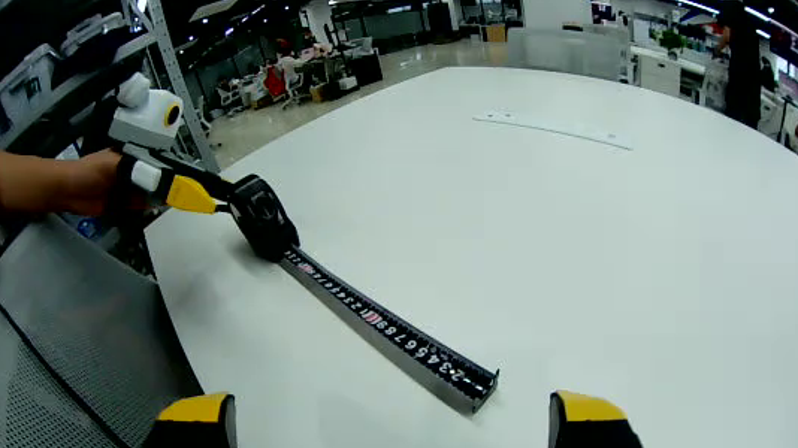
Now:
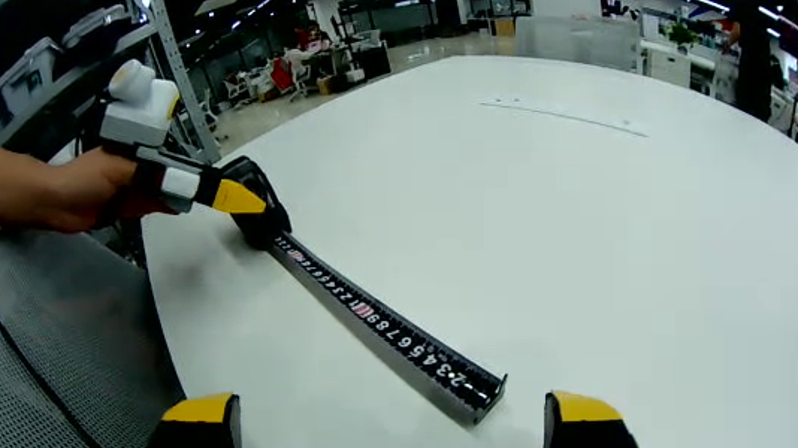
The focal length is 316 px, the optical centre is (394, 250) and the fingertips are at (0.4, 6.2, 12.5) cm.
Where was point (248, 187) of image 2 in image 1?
[259, 204]
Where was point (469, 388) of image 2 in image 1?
[467, 382]
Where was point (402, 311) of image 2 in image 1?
[407, 318]
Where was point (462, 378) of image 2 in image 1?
[461, 374]
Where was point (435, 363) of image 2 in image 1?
[438, 362]
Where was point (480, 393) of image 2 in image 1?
[477, 386]
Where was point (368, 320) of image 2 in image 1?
[377, 326]
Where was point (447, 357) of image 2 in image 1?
[448, 356]
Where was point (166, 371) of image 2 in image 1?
[184, 374]
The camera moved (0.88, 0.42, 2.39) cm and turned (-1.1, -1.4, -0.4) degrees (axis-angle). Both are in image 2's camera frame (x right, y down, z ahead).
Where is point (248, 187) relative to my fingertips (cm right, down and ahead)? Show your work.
Match in image 1: (259, 204)
Lens distortion: too large to triangulate
Estimated depth ~ 27.5 cm
Right of the camera ~ -13.9 cm
Down from the camera ~ -6.0 cm
Offset = (right, down, depth) - fingertips = (-13.9, -6.0, 27.5) - (0.4, 6.2, 12.5) = (-14.3, -12.2, 15.0) cm
Between the fingers? no
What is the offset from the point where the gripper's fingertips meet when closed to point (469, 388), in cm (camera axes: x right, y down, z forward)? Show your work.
Match in image 1: (467, 382)
Lens distortion: small
With the camera's turn undone = (467, 382) rotated by (1.1, 1.4, 0.4) degrees = (474, 376)
Parallax in y = 376 - 388 = -12 px
Pixels from centre = 376 - 250 = 126 px
Depth = (focal length * move down - pixels from centre * move ahead) / parallax = (316 * 0.42 - 126 * 2.39) / (-12) = (132.72 - 301.14) / (-12) = -168.42 / (-12) = 14.0 cm
Right of the camera ~ 3.6 cm
Down from the camera ~ 6.7 cm
Offset = (right, down, depth) - fingertips = (3.6, 6.7, 14.0) - (0.4, 6.2, 12.5) = (3.2, 0.5, 1.5) cm
Between the fingers? maybe
